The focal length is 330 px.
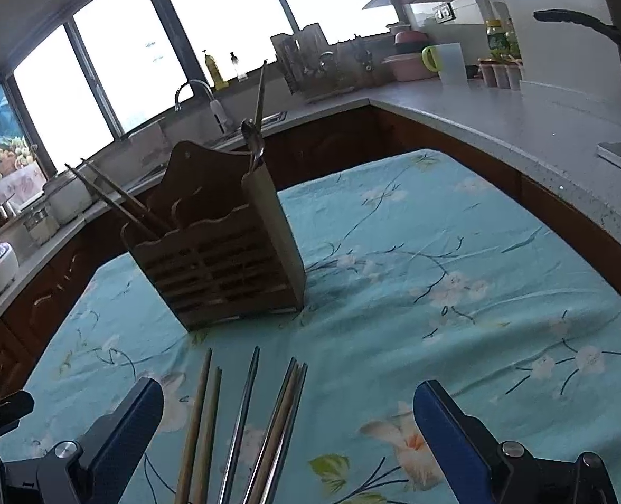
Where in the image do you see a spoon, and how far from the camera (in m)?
(252, 136), 0.272 m

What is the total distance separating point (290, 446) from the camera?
0.191 m

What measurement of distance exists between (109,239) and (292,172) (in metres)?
0.961

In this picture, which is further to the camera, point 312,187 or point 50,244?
point 50,244

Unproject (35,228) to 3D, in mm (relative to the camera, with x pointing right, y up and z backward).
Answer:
(-1568, 195, -1375)

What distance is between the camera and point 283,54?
4.560ft

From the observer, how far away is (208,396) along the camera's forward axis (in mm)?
251

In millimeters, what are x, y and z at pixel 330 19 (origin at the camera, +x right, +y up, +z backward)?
(147, 1393, -1576)

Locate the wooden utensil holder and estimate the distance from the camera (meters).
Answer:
[222, 255], 0.288 meters

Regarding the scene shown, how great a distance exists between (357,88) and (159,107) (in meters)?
1.221

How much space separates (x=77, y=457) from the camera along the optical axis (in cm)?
5.2

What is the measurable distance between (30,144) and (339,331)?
2.677 meters

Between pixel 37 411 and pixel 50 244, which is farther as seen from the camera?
pixel 50 244

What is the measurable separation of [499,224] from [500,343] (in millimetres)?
174

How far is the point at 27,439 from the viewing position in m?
0.243

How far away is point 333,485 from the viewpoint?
159 mm

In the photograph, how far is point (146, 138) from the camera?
5.528 feet

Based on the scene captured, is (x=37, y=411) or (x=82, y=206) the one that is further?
(x=82, y=206)

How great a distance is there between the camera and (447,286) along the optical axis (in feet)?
0.894
